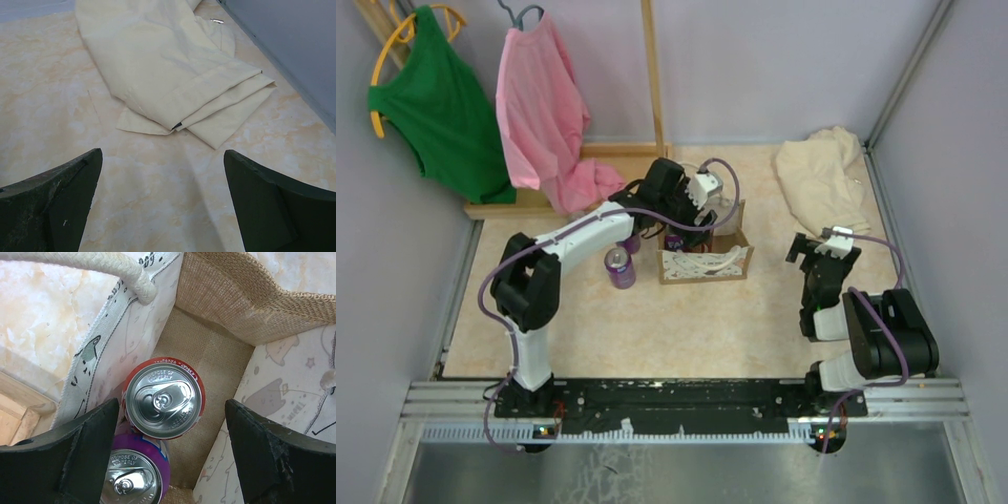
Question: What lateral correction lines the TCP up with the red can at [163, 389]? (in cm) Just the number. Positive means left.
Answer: 0.6

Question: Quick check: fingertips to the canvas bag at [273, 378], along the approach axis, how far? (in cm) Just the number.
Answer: 4.1

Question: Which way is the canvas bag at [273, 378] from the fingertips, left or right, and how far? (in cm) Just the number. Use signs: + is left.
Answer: -9.4

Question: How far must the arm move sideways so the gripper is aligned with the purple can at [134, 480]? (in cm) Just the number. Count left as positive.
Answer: 2.6

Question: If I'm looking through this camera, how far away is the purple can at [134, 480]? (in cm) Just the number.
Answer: 14.2

